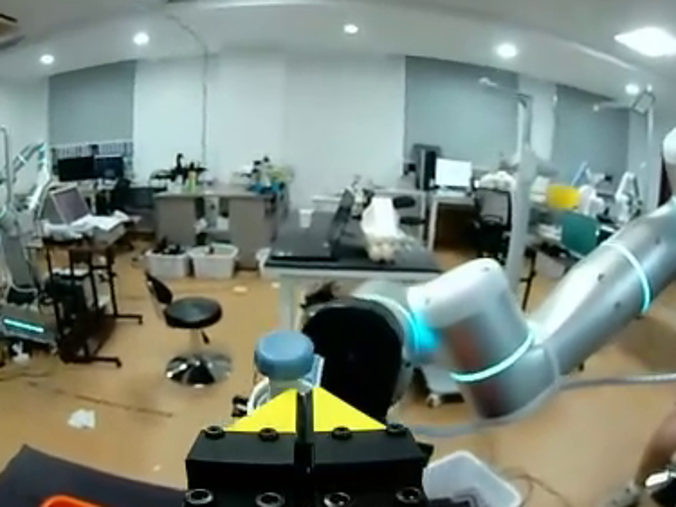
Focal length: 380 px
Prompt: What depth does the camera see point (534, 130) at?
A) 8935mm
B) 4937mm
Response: B

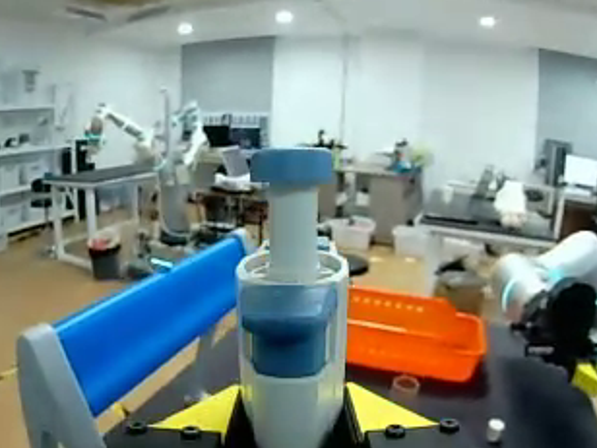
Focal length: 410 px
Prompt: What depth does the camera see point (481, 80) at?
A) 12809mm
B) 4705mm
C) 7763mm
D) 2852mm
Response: B

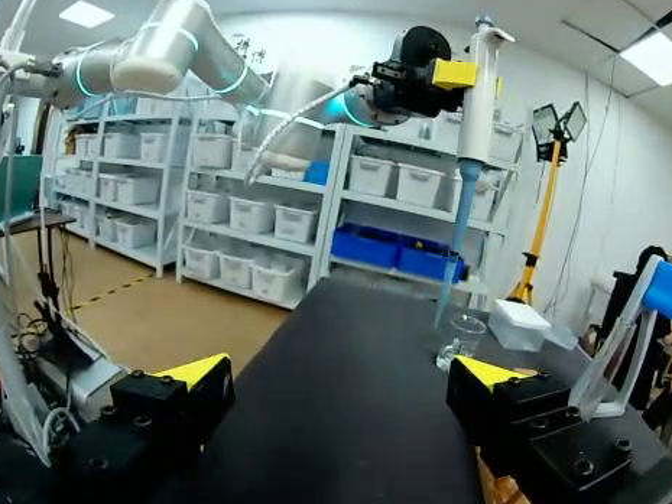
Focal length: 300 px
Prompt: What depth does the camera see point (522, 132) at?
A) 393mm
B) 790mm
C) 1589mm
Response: C

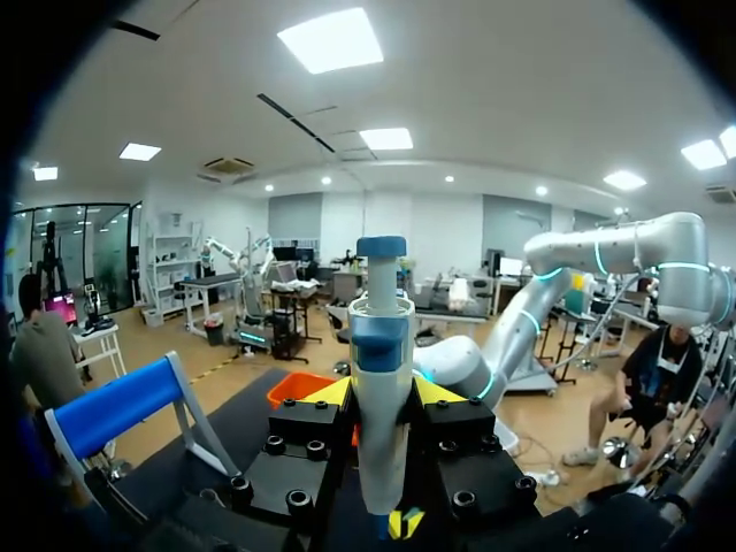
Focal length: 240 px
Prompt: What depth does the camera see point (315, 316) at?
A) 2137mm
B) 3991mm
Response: B

